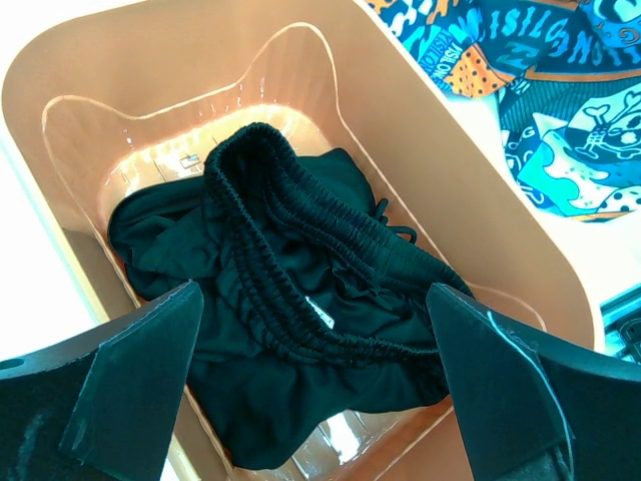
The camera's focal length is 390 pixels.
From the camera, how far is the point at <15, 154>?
The depth is 212 millimetres.
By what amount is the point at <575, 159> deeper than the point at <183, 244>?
Just about 216 millimetres.
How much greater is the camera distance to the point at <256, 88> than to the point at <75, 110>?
Close to 114 millimetres.
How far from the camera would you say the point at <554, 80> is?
It's 508 millimetres away.
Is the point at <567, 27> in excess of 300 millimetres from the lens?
Yes
